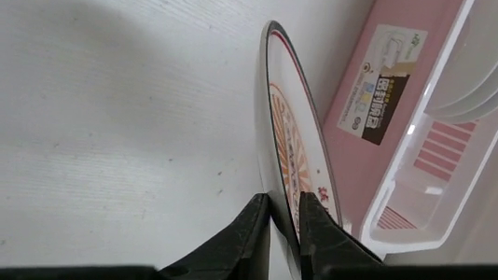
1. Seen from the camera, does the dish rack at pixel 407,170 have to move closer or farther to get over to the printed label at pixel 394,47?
closer
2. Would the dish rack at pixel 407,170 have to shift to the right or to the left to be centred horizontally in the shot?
left
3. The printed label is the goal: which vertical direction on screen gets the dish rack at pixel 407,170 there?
up
